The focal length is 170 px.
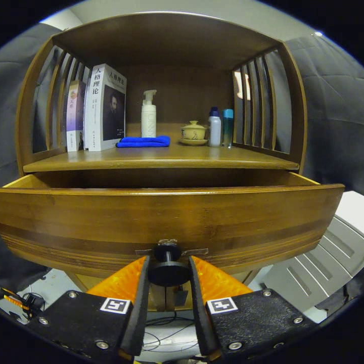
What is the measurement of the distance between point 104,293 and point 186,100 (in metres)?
0.61

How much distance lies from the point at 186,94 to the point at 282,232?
561 millimetres

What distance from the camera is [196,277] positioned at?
9.6 cm

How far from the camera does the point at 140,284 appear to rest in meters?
0.08

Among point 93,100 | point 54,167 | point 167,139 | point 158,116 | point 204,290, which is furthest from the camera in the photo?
point 158,116

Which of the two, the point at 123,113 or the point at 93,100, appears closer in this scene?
the point at 93,100

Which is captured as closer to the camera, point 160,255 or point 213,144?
point 160,255

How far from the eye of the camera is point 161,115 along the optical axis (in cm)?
53.1

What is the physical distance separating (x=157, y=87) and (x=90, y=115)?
0.30 m

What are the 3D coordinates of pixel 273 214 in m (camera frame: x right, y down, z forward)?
(0.096, 0.038, 0.152)

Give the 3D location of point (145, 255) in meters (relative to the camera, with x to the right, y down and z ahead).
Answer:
(-0.034, 0.082, 0.144)

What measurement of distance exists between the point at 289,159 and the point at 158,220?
314mm

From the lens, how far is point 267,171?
1.116 feet

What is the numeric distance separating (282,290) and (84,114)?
115.4 cm

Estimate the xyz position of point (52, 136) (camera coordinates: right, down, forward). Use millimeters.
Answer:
(-302, -129, 289)

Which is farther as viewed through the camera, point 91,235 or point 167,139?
point 167,139

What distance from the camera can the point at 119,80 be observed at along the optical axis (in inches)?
14.69

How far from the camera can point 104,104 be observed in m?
0.33

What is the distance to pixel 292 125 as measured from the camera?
0.28m

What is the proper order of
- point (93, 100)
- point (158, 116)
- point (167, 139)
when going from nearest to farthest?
point (93, 100)
point (167, 139)
point (158, 116)

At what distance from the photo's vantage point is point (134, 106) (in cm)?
50.1

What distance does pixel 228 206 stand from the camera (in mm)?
141

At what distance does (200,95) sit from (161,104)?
0.14m
